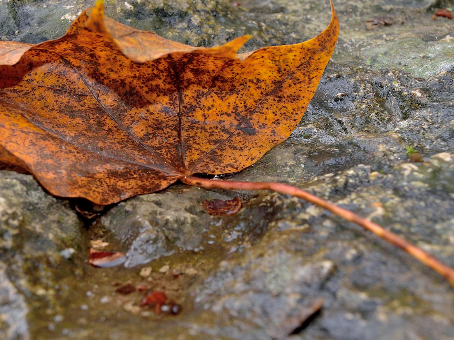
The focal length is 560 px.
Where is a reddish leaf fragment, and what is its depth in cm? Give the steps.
Position in the image: (222, 206)
Edge pixels: (203, 206), (241, 206)
Size in pixels = 241 - 203 = 38 px
Physical size ≈ 1.2 cm
Depth = focal length * physical size / size in pixels = 560 * 1.2 / 38 = 17.7 cm
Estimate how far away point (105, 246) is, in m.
0.170
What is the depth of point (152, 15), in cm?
23.7
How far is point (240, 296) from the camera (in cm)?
14.6
